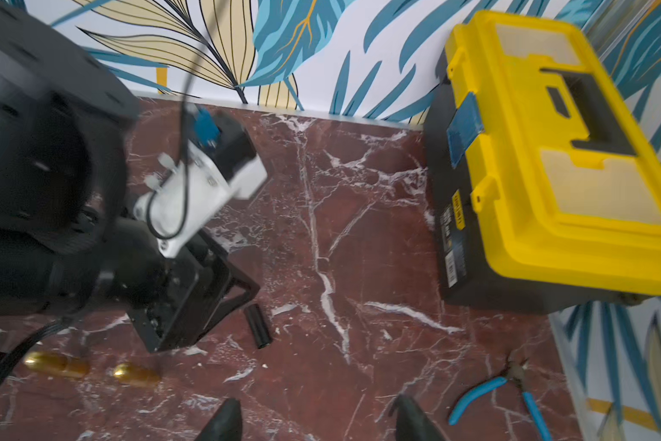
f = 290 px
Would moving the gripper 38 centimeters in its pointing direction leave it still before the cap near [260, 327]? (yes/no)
No.
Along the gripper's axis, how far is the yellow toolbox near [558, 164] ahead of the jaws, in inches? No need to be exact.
Approx. 8 inches.
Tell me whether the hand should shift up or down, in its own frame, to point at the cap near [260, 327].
It's down.
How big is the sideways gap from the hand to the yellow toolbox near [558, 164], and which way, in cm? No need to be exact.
From here, 22 centimeters to the right.
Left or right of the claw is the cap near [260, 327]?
Left, that's it.
